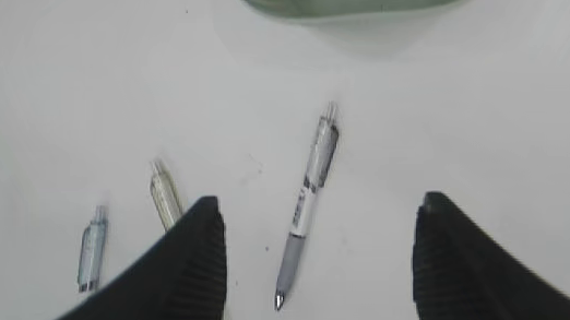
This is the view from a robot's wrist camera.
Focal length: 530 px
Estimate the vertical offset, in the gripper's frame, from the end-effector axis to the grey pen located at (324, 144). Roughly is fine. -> down by 11cm
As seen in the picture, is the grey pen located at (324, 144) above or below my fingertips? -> above
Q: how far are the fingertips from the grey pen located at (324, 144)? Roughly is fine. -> 24cm
